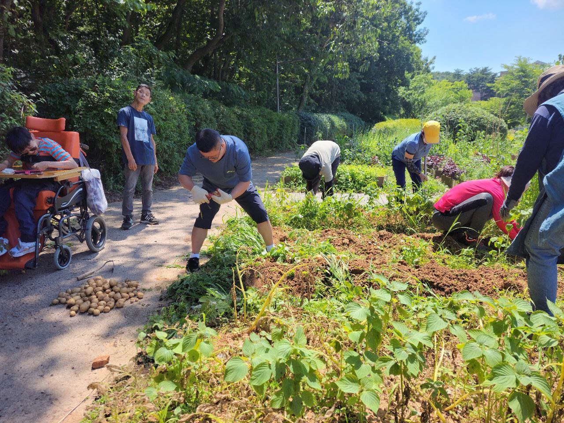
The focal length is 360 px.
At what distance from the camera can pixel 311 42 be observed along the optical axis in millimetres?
16234

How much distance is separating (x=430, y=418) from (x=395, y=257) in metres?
1.94

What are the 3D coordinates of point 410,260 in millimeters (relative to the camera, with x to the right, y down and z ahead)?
(1261, 484, 3555)

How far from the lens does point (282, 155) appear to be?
15727 mm

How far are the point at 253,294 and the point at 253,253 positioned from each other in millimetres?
1124

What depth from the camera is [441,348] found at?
198 centimetres

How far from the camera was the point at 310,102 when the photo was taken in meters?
27.2

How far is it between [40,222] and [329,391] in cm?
319

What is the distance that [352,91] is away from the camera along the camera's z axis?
33.5m

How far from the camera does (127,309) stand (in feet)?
10.1

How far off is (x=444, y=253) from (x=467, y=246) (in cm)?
39

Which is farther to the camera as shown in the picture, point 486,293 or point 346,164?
point 346,164

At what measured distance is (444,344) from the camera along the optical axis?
236cm

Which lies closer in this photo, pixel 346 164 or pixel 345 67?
pixel 346 164

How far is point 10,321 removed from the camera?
2840 mm

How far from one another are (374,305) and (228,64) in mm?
16709

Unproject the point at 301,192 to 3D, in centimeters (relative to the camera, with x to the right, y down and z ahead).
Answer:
(40, -40, 749)

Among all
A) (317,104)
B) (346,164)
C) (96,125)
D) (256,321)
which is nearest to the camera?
(256,321)

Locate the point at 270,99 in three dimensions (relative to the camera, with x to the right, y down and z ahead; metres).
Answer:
(-0.66, -6.56, 21.11)

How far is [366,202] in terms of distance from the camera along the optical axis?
5645mm

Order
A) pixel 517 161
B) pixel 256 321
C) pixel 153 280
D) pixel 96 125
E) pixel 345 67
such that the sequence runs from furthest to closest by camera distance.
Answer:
1. pixel 345 67
2. pixel 96 125
3. pixel 153 280
4. pixel 517 161
5. pixel 256 321

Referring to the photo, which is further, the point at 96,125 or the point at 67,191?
the point at 96,125

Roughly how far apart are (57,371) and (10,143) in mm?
2374
